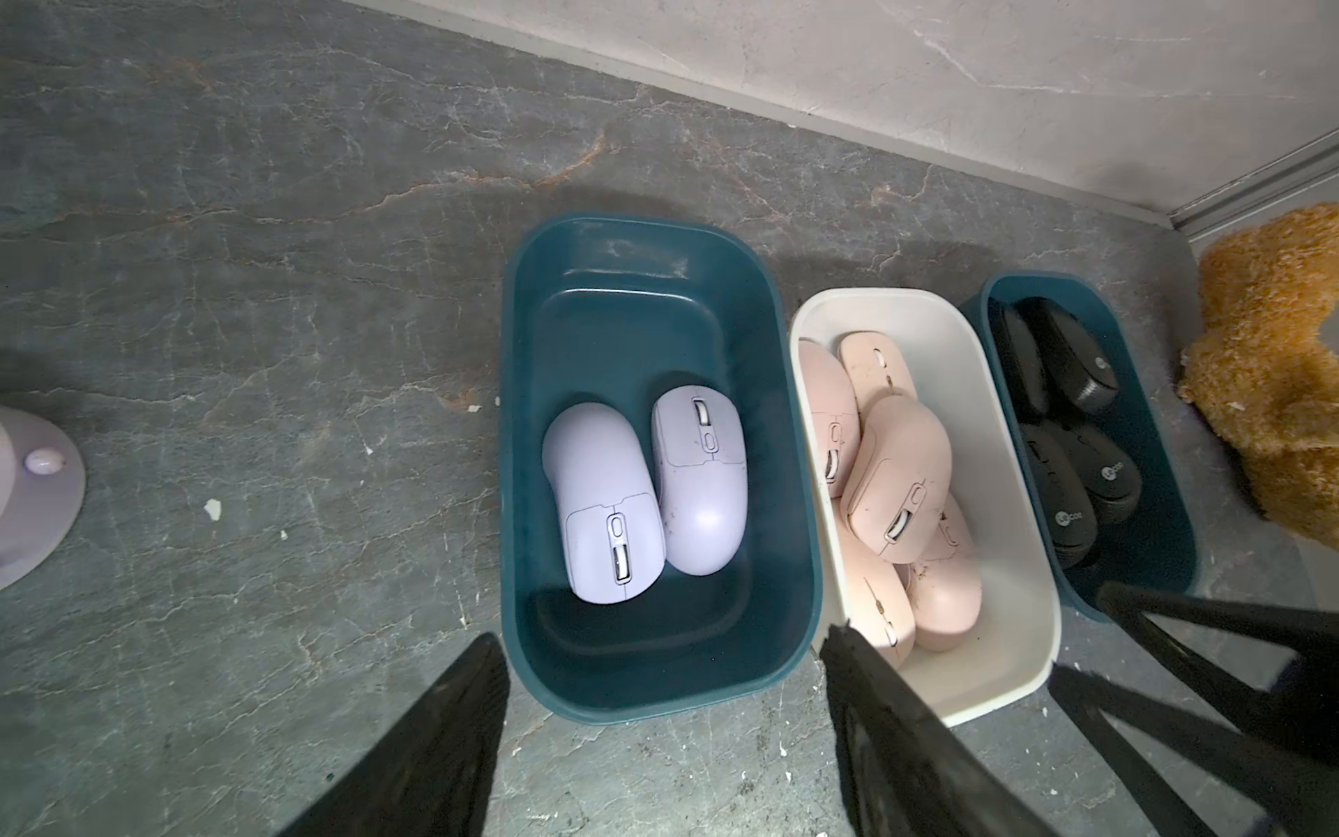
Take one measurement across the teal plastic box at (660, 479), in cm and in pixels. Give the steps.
Real size: about 24.8 cm
Opposite edges: (657, 220), (663, 713)
Apparent size = sqrt((663 - 657)^2 + (713 - 220)^2) = 493 px
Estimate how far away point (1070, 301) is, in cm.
40.7
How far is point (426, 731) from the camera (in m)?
0.070
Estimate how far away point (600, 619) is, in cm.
27.4
